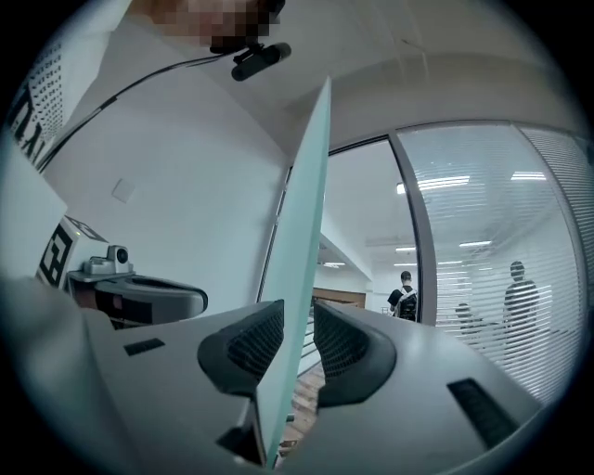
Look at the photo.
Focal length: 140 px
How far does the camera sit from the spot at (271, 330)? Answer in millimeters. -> Around 86 millimeters.
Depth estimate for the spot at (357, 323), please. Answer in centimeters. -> Around 6.4 centimeters.
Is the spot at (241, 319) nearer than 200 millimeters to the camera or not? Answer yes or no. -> Yes.
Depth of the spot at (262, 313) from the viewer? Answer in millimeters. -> Around 82 millimeters.
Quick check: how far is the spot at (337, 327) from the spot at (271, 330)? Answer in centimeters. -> Around 4.5 centimeters.
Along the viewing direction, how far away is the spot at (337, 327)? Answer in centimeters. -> Around 7.4 centimeters.
